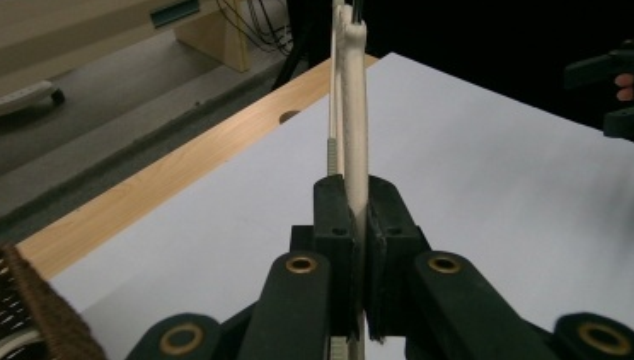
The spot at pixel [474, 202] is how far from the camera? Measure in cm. Approx. 44.7cm.
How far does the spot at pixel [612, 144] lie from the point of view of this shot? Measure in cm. Approx. 51.3cm.
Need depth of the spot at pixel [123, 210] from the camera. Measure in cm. Approx. 46.6cm.
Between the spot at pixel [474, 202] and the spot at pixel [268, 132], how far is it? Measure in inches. Approx. 12.3in.
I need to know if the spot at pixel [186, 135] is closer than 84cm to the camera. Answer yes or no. No.
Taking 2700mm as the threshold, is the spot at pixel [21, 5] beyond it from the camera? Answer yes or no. No.
